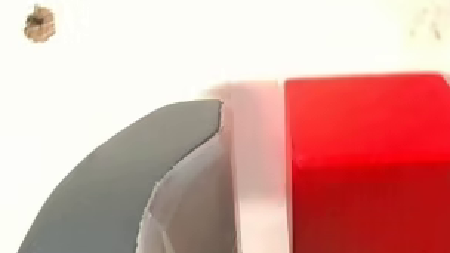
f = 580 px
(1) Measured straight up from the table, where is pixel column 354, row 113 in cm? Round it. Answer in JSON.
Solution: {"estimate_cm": 2}
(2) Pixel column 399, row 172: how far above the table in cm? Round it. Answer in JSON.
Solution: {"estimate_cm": 4}
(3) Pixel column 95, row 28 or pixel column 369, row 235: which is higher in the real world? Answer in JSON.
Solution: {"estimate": "pixel column 369, row 235"}
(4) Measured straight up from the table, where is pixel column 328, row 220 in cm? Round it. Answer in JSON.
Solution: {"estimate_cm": 4}
